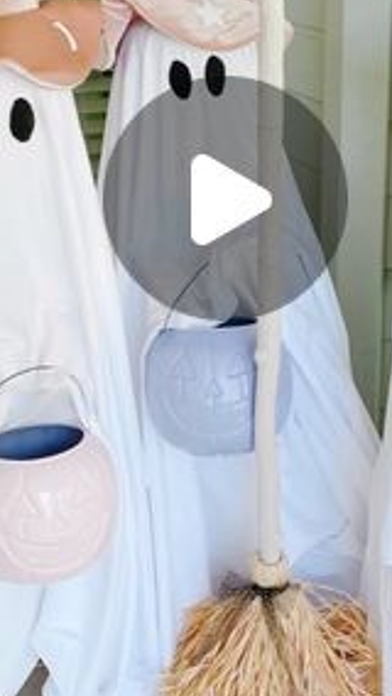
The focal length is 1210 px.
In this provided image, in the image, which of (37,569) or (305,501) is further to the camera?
(305,501)

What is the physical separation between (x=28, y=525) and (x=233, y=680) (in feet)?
1.21

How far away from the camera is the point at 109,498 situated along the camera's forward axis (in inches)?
58.6

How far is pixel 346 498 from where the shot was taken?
182 centimetres

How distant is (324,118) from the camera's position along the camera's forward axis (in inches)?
77.7

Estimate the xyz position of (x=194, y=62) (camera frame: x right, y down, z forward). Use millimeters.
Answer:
(-2, -387, 1616)

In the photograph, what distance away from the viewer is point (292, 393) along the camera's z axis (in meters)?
1.77

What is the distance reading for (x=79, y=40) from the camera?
150 cm

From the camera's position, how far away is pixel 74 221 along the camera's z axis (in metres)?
1.55

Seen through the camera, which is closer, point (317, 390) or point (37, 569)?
point (37, 569)

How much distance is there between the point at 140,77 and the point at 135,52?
34 mm

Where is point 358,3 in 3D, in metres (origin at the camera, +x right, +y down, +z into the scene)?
(0.25, -0.53, 1.82)

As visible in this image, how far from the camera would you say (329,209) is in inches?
80.3

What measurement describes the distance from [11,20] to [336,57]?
62 centimetres

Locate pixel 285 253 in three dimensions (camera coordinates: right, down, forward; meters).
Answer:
(0.12, -0.13, 1.66)

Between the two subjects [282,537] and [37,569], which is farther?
[282,537]

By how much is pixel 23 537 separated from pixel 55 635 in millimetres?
266

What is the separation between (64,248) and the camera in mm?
1570

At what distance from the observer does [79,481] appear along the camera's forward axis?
145 centimetres

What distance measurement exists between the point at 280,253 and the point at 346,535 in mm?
512

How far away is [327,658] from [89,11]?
89cm
